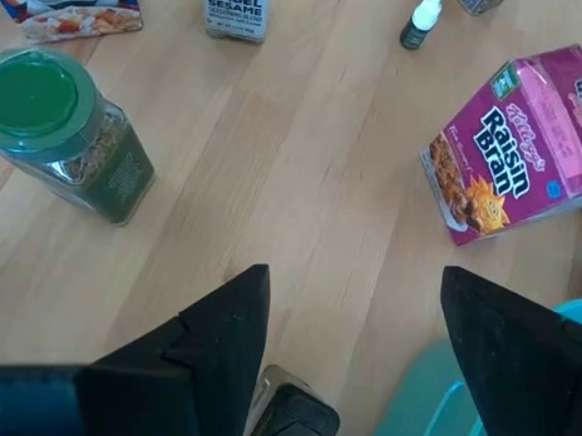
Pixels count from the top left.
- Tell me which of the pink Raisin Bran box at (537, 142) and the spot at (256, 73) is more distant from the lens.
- The spot at (256, 73)
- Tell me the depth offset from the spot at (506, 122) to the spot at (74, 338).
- 44 mm
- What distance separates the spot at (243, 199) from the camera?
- 270 mm
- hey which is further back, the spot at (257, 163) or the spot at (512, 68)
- The spot at (257, 163)
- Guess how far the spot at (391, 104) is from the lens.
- 304 mm
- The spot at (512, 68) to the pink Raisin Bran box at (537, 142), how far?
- 36 mm
